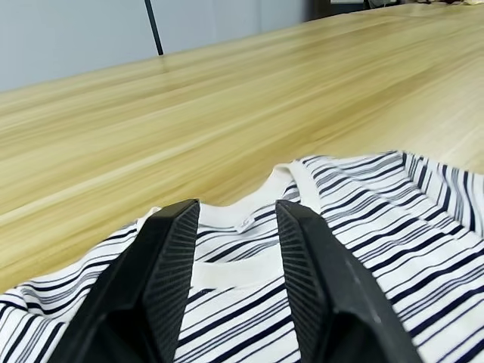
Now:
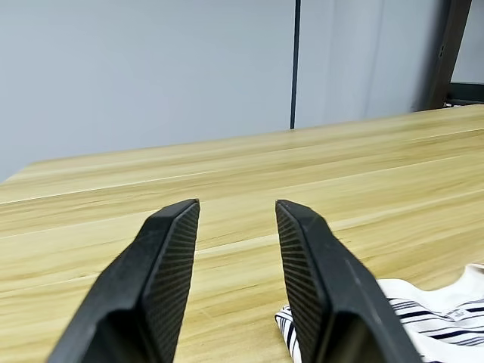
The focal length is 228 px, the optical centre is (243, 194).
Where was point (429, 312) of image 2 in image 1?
[214, 231]
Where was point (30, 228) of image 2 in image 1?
out of view
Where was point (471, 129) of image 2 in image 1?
[328, 34]
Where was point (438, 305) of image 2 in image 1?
[232, 219]
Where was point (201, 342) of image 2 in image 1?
out of view
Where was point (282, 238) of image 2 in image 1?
on the gripper
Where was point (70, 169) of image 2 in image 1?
out of view
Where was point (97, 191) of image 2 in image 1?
out of view
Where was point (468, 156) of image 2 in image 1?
[317, 59]
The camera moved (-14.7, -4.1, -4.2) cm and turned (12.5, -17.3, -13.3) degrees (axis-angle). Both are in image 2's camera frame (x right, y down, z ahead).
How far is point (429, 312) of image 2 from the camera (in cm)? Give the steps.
Same point in image 1: (214, 231)
Lens distortion: small
With the camera's turn undone = (214, 231) rotated by (-12.5, 17.3, 13.3) degrees = (269, 285)
Shift in x = 269 - 429 = -160 px
Pixels from centre = 269 - 243 = 26 px
Depth = (focal length · move right - pixels from centre · move ahead) / shift = (228 · (-14.7) - 26 · (-4.2)) / (-160) = (-3351.6 - (-109.2)) / (-160) = -3242.4 / (-160) = 20.3 cm
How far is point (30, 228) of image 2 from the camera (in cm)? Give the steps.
Same point in image 1: out of view, so can't triangulate
Depth ≈ 36.7 cm
